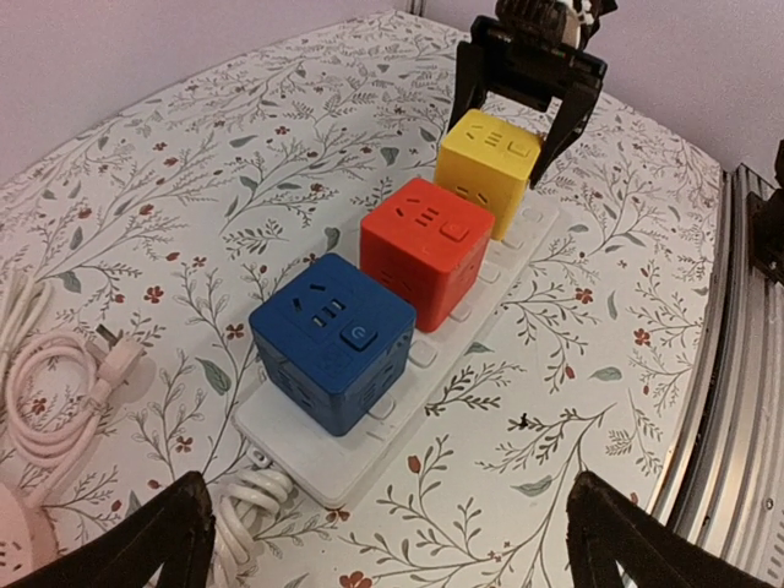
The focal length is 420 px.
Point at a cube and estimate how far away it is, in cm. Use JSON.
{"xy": [423, 241], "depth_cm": 22.2}
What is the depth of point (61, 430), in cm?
20.5
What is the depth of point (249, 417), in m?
0.22
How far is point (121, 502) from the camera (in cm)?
19.8
